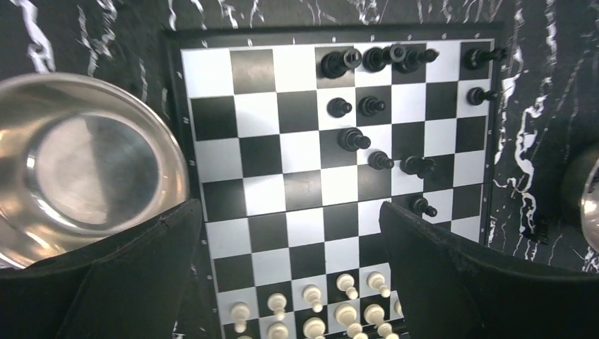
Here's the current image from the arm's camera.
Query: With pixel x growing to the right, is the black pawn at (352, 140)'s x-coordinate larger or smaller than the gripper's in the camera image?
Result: larger
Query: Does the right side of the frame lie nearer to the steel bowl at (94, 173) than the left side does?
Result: no
